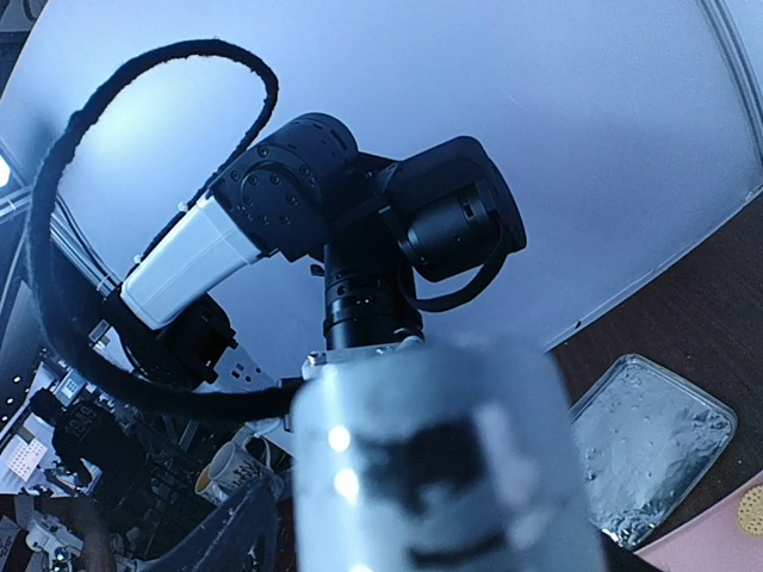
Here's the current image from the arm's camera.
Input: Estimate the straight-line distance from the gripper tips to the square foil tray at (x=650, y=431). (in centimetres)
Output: Approximately 40.0 centimetres
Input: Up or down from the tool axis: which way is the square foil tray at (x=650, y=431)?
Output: Down
